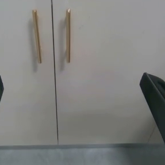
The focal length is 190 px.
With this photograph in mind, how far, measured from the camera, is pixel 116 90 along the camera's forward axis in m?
0.644

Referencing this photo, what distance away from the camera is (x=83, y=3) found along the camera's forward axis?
45.1 centimetres

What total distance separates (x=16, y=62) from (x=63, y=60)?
0.137 m

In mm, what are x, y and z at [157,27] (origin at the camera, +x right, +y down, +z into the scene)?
(188, -139, 517)

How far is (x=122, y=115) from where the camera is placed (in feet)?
2.404

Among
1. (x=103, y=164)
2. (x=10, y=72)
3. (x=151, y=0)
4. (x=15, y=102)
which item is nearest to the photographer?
(x=151, y=0)

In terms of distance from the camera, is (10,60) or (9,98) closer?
(10,60)

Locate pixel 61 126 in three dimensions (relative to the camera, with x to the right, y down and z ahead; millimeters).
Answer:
(-84, 175, 741)

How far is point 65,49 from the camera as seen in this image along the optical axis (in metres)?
0.523

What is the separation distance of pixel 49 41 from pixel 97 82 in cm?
20.7

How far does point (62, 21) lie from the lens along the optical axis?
1.544 feet

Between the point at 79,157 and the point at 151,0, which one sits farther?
the point at 79,157

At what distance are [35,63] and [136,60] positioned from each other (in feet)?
0.949

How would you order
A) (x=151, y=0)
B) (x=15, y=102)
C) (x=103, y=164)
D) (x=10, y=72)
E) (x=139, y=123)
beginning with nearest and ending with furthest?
(x=151, y=0)
(x=10, y=72)
(x=15, y=102)
(x=139, y=123)
(x=103, y=164)

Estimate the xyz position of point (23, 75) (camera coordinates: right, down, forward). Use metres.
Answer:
(-0.181, -0.023, 0.562)

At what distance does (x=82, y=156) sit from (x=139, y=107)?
1.231 feet

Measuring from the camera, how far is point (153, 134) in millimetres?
831

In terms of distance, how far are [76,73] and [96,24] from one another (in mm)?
160

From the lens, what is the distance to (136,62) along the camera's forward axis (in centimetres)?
58.0

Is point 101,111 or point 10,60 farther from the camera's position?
point 101,111

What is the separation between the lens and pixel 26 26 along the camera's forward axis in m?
0.467

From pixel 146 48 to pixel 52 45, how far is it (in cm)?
25.9

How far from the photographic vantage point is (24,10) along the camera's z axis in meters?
0.442
